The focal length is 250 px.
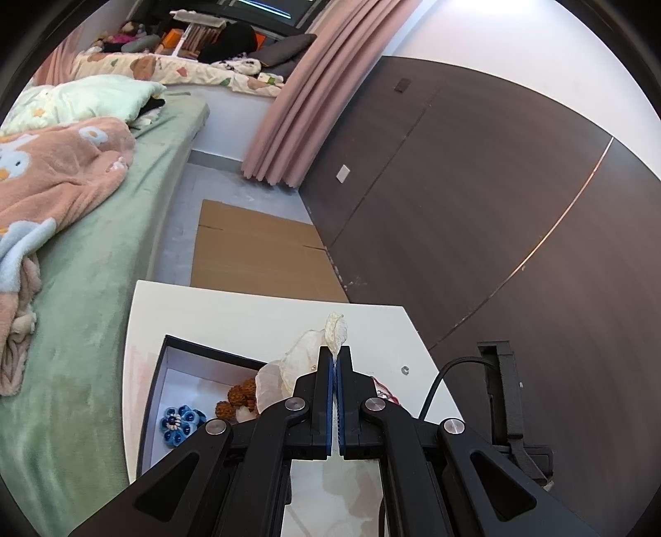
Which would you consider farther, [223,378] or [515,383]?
[223,378]

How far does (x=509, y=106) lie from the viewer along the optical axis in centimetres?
54.8

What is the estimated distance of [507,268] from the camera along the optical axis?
600 millimetres

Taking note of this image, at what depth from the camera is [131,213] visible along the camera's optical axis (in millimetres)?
293

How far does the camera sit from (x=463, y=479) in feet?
0.14

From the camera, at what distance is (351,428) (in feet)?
0.23

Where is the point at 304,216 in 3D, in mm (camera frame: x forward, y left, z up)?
(1531, 173, 438)

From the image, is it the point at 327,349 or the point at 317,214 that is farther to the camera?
the point at 317,214

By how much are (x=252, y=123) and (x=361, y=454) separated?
169.1 cm

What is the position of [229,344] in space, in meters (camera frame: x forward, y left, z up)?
(0.251, 0.110, -0.061)

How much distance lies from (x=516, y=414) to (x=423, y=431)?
0.419 ft

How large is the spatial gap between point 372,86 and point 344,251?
1.05 metres

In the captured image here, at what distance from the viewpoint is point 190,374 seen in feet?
0.66

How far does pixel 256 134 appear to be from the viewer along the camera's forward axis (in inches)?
49.58

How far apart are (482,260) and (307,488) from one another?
0.73 m

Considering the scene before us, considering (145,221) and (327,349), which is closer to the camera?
(327,349)

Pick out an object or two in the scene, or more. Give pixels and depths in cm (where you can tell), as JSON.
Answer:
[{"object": "dark wood wall", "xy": [496, 207], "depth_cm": 63.1}, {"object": "cream petal earring", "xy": [336, 331], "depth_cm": 12.6}, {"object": "green bed", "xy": [103, 269]}, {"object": "black box", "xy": [165, 372]}]

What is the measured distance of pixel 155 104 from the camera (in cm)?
49.2
